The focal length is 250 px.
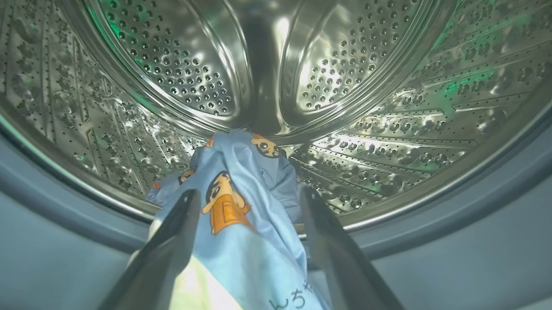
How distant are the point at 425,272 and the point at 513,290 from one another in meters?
0.041

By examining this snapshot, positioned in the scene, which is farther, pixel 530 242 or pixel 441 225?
pixel 441 225

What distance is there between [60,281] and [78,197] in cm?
5.5

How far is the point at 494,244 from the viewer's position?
13.6 centimetres

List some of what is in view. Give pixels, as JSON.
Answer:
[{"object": "perforated steel drum", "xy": [159, 48]}]

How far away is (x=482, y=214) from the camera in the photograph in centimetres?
14.8

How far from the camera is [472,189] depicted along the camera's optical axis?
15.7 cm

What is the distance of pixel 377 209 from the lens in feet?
0.652

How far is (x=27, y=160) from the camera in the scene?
0.129m

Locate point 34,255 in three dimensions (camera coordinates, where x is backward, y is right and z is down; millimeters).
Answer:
(-109, -115, 49)

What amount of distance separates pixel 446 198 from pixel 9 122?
267 mm

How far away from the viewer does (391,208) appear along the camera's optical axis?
19.0 cm

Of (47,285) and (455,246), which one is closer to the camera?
(47,285)

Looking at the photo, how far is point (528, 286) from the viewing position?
0.117 m

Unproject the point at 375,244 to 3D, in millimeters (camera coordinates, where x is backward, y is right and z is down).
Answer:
(-185, 71, 64)

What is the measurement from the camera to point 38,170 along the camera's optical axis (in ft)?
0.435

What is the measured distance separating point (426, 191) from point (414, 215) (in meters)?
0.019
